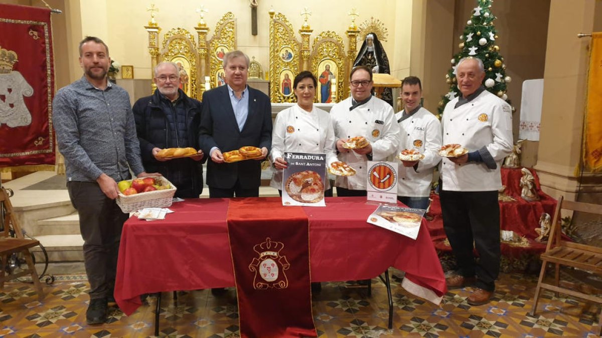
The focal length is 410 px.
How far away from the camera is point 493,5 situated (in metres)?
6.82

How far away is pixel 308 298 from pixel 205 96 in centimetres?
163

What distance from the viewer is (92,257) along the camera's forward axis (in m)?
2.81

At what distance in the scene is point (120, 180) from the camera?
2887mm

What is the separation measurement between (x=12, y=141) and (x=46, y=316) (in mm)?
1569

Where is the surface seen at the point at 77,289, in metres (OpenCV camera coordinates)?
(-1.85, 0.99, 3.42)

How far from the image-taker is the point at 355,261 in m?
2.58

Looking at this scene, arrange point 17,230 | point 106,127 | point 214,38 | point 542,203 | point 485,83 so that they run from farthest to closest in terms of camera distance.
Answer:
point 214,38 → point 485,83 → point 542,203 → point 17,230 → point 106,127

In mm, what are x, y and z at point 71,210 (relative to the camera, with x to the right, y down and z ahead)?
(-2515, 452, 4547)

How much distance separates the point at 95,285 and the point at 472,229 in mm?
2822

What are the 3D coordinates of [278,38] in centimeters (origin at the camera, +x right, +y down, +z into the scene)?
(-42, -238, 756)

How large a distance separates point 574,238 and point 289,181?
10.5 feet

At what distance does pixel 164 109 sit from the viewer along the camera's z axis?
3.06 metres

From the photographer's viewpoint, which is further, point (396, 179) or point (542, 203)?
point (542, 203)

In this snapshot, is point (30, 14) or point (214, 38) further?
point (214, 38)

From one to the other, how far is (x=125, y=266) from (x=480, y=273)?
261cm

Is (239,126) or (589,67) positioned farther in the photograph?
(589,67)

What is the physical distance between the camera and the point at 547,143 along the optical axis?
4.56m

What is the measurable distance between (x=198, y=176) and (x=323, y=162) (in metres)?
1.07

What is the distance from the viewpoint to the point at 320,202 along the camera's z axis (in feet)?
9.30

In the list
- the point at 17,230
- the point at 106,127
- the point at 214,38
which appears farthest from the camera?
the point at 214,38

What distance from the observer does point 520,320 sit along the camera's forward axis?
9.69 feet

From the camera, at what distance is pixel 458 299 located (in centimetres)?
326
